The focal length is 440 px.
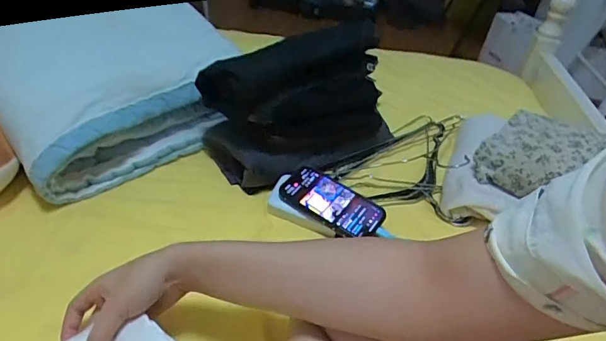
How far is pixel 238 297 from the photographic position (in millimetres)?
412

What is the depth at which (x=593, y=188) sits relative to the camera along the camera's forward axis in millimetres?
266

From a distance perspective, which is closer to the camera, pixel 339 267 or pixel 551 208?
pixel 551 208

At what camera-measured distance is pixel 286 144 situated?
656 millimetres

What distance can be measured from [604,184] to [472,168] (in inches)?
15.76

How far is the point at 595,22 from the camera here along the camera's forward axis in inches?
54.87

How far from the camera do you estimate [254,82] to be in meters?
0.623

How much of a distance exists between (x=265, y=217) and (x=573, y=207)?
1.420ft

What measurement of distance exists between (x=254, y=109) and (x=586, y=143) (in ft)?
1.532

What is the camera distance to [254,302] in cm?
40.7

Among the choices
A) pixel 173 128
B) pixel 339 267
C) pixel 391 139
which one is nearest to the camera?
pixel 339 267

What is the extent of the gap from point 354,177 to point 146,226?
315mm

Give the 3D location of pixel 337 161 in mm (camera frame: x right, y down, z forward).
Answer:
(58, -15, 727)

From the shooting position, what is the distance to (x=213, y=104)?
2.244ft

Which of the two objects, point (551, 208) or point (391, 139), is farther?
point (391, 139)

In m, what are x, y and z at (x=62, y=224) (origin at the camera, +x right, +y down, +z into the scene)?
(-0.312, 0.070, 0.568)

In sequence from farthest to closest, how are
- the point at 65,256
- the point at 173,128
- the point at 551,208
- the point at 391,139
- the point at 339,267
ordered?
1. the point at 391,139
2. the point at 173,128
3. the point at 65,256
4. the point at 339,267
5. the point at 551,208

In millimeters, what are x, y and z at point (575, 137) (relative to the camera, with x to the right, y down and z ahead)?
(386, -47, 620)

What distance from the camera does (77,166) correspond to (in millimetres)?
625

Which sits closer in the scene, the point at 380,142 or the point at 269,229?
the point at 269,229

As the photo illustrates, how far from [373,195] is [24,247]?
481mm

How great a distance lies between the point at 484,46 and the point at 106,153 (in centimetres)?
139.8

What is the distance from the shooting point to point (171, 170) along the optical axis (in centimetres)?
68.0
